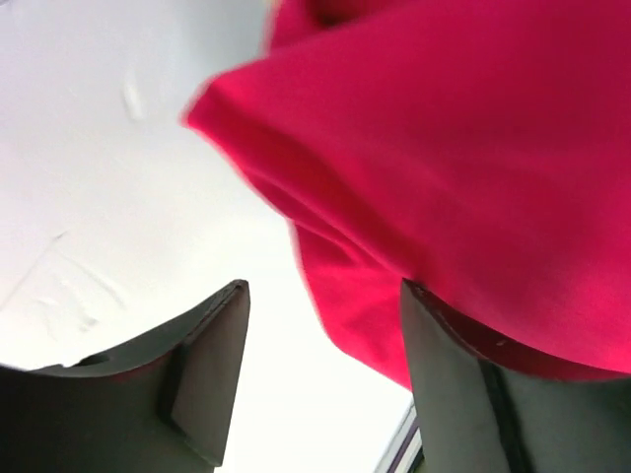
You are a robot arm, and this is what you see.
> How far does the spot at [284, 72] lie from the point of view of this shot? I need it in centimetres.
~11.8 cm
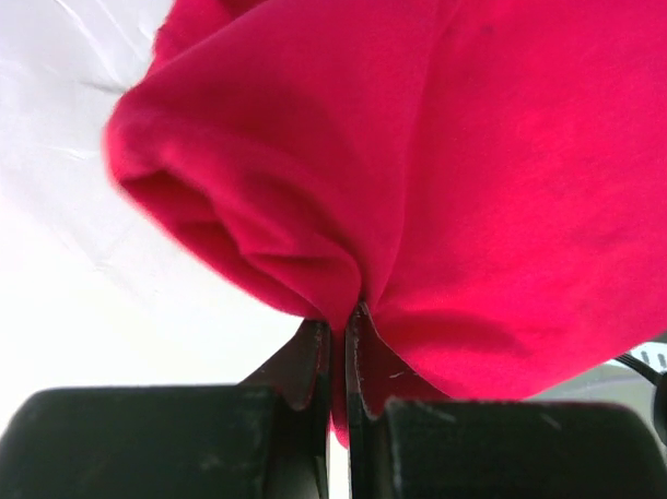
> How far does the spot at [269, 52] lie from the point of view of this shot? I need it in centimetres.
~14.2 cm
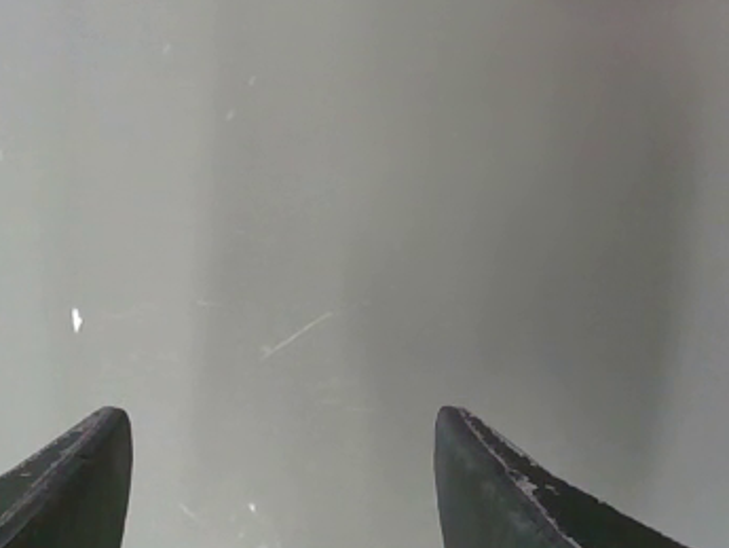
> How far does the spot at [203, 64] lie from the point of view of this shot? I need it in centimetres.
~22.5 cm
